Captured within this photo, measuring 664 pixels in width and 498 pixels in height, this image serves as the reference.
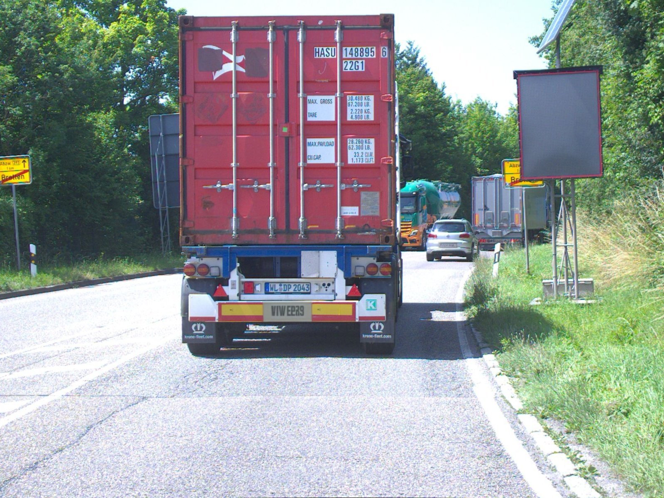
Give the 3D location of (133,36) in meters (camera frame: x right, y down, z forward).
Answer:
(-7.51, -7.98, 53.89)

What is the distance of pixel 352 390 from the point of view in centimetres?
1305

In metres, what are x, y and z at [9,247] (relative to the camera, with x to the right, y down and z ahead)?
(-8.69, -0.04, 38.43)

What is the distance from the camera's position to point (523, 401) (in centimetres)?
1218

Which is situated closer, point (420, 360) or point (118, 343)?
point (420, 360)

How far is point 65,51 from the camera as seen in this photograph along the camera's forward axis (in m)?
46.7

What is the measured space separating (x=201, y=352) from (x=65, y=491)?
755 centimetres

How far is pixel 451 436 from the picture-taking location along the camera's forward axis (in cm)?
1022

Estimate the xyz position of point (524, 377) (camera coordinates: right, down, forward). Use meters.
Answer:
(1.87, 1.24, 13.81)

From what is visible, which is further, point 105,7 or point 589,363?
point 105,7

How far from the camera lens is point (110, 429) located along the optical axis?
10.5m

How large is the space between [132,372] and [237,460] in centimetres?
557

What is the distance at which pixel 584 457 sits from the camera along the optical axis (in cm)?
895

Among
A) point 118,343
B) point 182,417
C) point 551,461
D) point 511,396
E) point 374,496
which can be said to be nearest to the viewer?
point 374,496

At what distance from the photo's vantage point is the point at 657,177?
29.8m

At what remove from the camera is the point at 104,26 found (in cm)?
5363

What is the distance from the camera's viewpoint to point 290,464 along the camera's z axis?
8.86 metres

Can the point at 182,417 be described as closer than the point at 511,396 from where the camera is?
Yes

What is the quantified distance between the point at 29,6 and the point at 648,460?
37180 millimetres

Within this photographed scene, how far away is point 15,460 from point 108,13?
52.1m

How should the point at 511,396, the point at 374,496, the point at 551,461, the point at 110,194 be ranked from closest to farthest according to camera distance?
1. the point at 374,496
2. the point at 551,461
3. the point at 511,396
4. the point at 110,194

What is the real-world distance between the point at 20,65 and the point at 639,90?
61.7 ft

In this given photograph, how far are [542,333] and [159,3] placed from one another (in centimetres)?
4072
